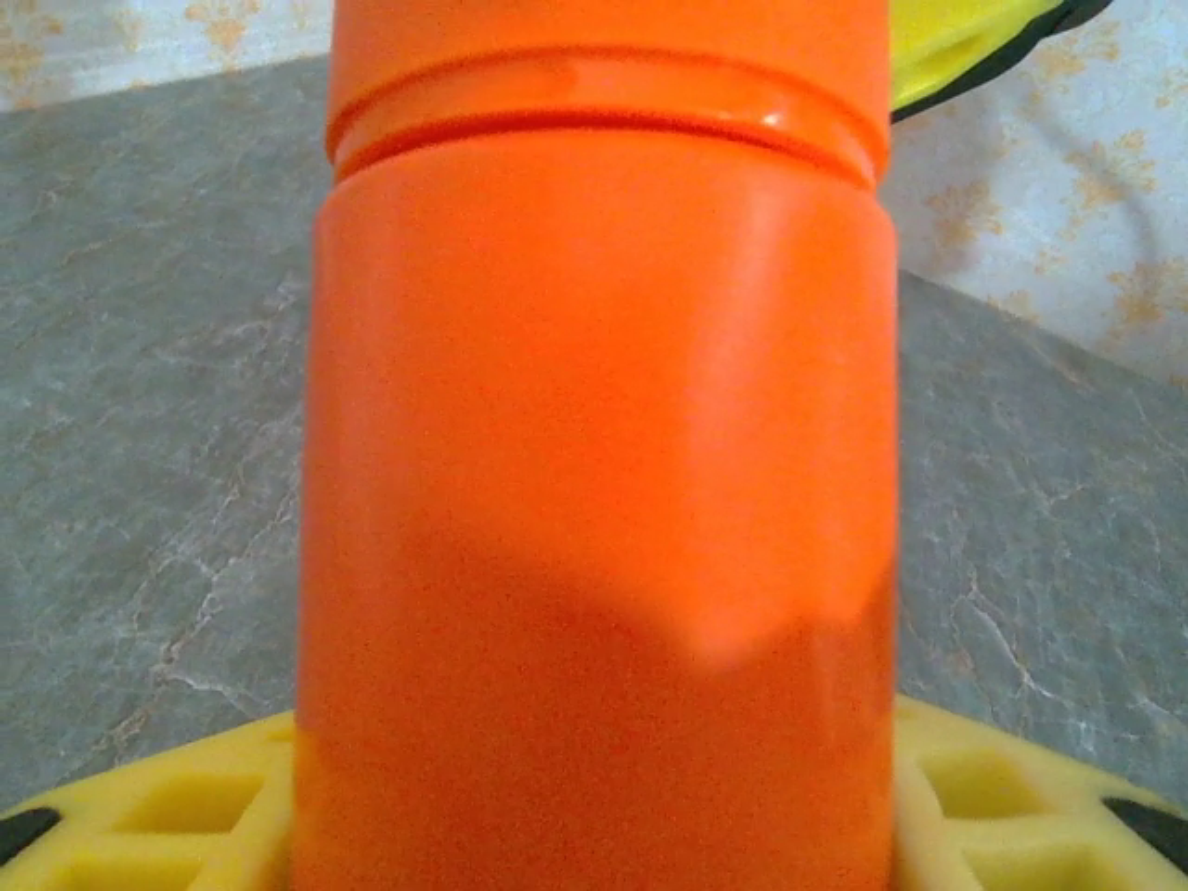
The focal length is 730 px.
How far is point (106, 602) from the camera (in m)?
0.207
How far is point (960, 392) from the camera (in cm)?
41.9
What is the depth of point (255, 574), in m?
0.225
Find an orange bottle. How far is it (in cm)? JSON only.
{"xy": [594, 464], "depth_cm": 5.1}
